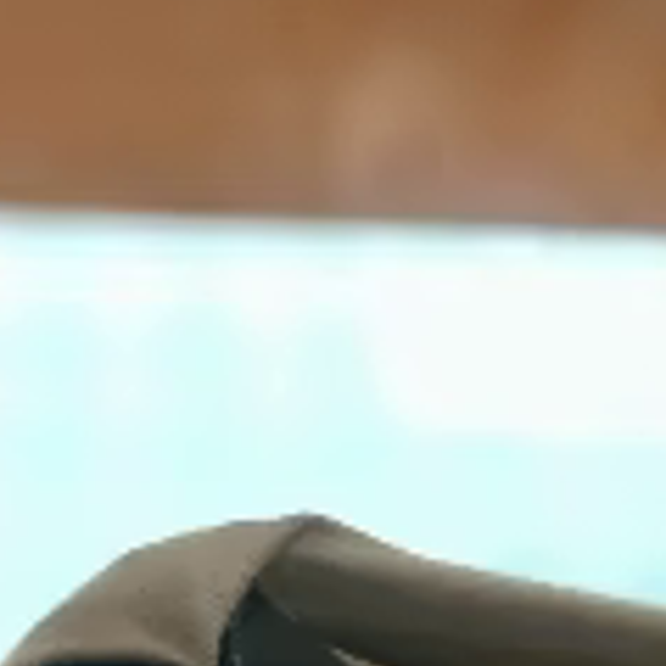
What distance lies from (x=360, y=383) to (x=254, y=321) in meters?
0.068

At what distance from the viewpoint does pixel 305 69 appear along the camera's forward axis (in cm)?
72.6

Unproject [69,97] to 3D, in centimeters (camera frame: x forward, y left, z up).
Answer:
(71.2, 13.9, 12.5)

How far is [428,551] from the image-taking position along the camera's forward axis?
0.675 metres

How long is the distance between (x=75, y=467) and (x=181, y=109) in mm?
206

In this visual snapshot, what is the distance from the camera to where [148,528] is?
25.44 inches

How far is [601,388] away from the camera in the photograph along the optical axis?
766 mm

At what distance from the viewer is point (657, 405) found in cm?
76.6

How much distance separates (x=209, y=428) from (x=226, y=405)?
1.8 cm

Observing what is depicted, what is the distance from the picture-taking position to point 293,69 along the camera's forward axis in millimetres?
725

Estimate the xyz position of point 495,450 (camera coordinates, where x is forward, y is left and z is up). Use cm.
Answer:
(72.3, -8.6, -6.3)

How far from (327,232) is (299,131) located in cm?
6.7

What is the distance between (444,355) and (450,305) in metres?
0.037

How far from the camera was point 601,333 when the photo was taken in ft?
2.594

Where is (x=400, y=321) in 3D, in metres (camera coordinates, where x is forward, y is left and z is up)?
(0.764, -0.037, 0.006)

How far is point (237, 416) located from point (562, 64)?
26.0 centimetres

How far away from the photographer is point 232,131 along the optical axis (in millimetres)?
750

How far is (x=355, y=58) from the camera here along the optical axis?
72.6 cm
